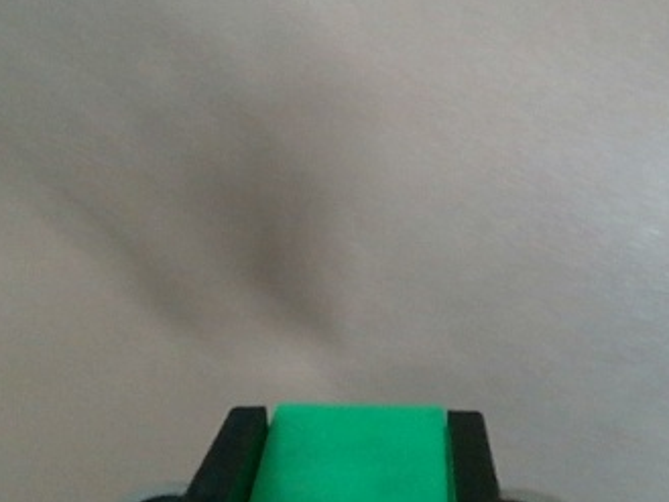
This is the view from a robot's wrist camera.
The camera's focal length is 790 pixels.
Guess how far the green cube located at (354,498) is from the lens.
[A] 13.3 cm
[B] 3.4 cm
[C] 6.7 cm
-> A
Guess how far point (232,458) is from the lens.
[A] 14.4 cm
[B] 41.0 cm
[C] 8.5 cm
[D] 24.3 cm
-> A
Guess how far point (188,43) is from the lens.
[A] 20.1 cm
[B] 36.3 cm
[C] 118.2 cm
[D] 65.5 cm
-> A
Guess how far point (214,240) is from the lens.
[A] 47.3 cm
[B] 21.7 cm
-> B
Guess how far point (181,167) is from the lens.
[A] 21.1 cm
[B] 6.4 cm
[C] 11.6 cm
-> A
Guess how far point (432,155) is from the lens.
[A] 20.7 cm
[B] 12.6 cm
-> A
